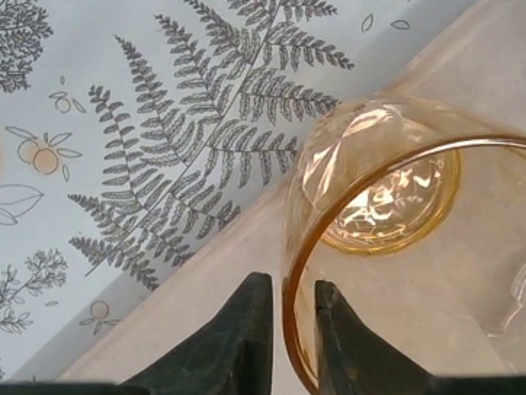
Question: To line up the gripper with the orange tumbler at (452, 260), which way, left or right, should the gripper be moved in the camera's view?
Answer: right

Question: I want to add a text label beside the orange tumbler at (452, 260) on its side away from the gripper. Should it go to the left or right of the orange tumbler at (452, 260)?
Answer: right

